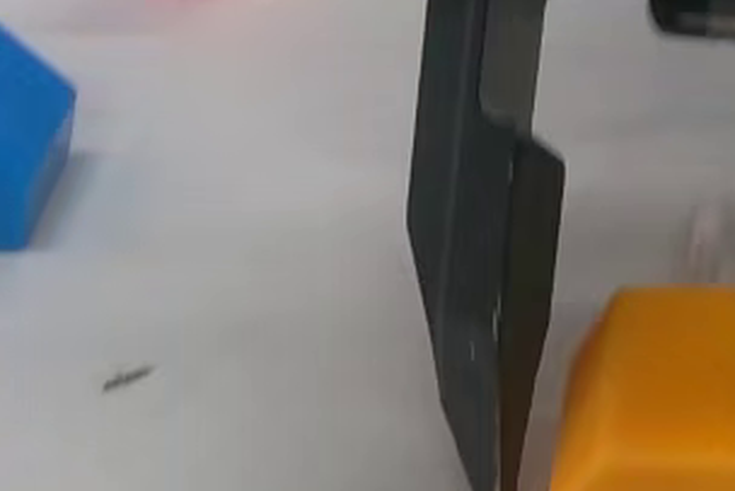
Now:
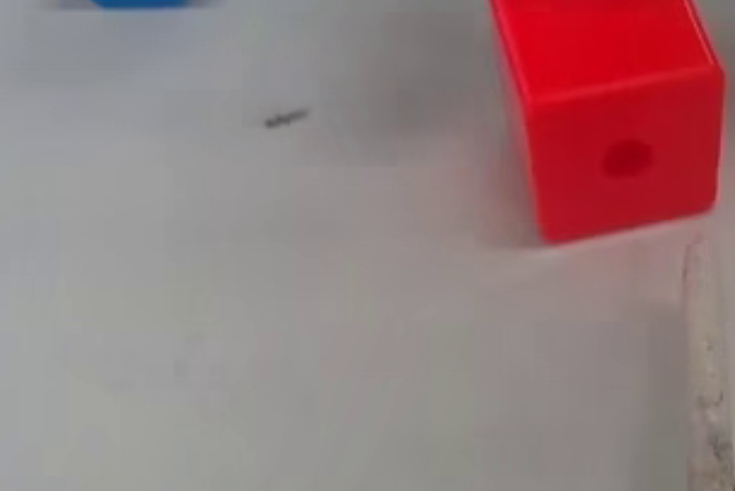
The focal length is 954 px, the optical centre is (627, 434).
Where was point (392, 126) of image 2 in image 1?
[242, 386]
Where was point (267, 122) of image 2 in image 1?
[106, 383]
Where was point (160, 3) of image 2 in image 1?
out of view
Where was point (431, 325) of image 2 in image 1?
out of view
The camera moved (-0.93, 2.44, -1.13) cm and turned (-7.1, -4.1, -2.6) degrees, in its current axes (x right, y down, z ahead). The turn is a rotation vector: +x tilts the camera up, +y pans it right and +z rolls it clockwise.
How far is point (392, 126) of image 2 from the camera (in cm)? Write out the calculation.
Match in image 1: (242, 386)
Lens distortion: small
With the camera's turn undone = (242, 386) rotated by (7.1, 4.1, 2.6) degrees = (319, 253)
Shift in y = 253 - 126 = 127 px
Pixels from centre = 253 - 434 = -181 px
Depth = (focal length * move down - pixels from centre * move ahead) / shift = (954 * 2.44 - (-181) * (-1.13)) / 127 = (2327.76 - 204.53) / 127 = 2123.23 / 127 = 16.7 cm
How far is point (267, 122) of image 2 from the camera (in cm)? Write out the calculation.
Match in image 1: (106, 383)
Lens distortion: small
With the camera's turn undone = (106, 383) rotated by (7.1, 4.1, 2.6) degrees = (190, 245)
Shift in y = 245 - 122 = 123 px
Pixels from centre = 245 - 434 = -189 px
Depth = (focal length * move down - pixels from centre * move ahead) / shift = (954 * 2.44 - (-189) * (-1.13)) / 123 = (2327.76 - 213.57) / 123 = 2114.19 / 123 = 17.2 cm
